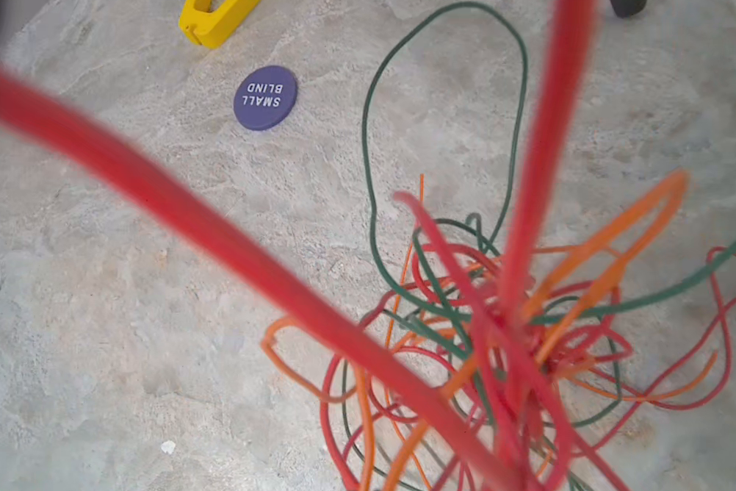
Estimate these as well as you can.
What depth would a depth sensor at the camera report for the purple disc (cm)? -> 35.4
Determine the physical width of the purple disc. Answer in cm. -> 4.9
